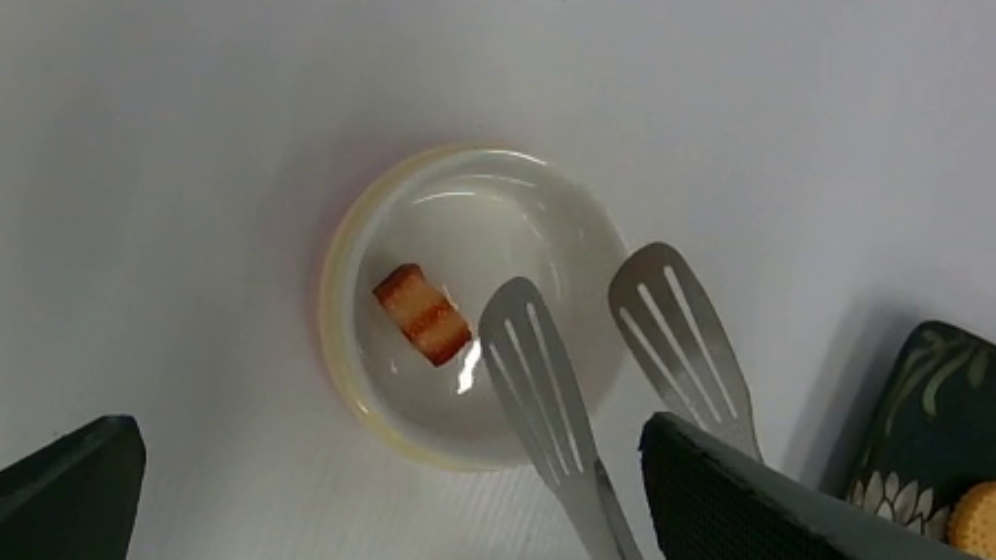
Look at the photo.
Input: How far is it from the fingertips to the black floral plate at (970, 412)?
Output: approximately 374 mm
